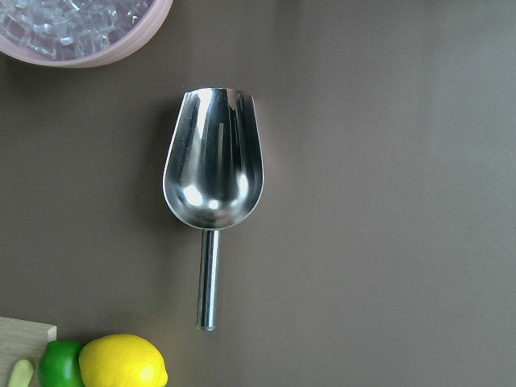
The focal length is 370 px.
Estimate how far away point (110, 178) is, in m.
0.405
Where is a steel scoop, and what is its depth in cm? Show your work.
Location: (214, 169)
Edges: (213, 88), (213, 329)
Apparent span = 329 - 88 = 241 px
True span ≈ 23.7 cm
Depth = focal length × true span / apparent span = 370 × 23.7 / 241 = 36.4 cm
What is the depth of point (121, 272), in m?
0.411
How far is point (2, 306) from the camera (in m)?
0.421
